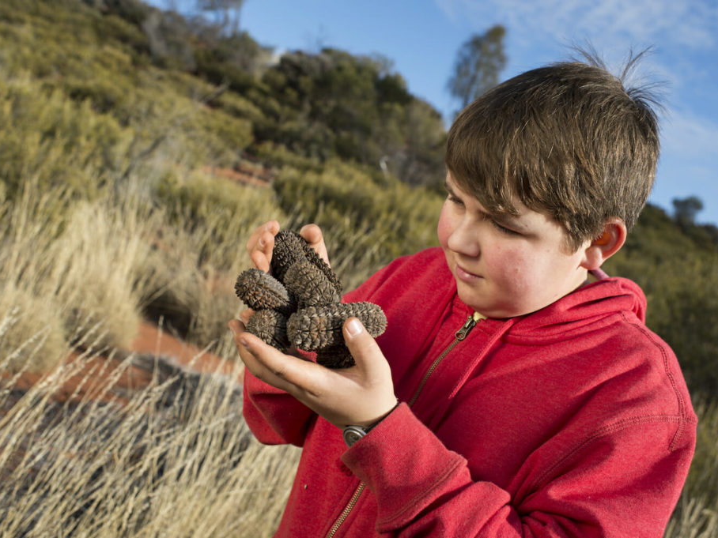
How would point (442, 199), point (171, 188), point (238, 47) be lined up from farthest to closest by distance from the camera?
point (238, 47) > point (442, 199) > point (171, 188)

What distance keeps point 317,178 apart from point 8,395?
7.64 meters

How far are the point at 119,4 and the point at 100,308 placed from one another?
2935 cm

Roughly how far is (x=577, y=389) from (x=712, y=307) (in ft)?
27.3

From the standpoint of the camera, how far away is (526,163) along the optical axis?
47.5 inches

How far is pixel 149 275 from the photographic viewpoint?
5877 mm

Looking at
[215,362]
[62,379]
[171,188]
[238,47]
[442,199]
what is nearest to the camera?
[62,379]

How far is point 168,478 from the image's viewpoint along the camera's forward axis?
2.67m

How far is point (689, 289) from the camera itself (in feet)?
28.1

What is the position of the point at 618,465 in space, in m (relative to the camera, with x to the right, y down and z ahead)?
(0.48, 0.36, 1.06)

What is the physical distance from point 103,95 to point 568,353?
13.3m

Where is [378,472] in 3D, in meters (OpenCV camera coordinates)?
(0.04, 0.39, 1.08)

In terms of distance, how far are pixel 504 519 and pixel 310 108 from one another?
24.1 m

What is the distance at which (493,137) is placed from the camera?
124 cm

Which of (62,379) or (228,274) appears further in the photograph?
(228,274)

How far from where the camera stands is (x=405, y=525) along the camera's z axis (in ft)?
3.50

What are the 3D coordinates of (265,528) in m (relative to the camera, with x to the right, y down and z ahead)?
(-0.46, 1.28, 2.79)

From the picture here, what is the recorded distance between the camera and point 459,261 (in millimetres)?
1303

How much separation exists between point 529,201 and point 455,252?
0.64 ft

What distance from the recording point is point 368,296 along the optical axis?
69.2 inches

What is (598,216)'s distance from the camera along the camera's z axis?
4.15ft

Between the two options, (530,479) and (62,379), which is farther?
(62,379)

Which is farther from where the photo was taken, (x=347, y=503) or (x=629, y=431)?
(x=347, y=503)
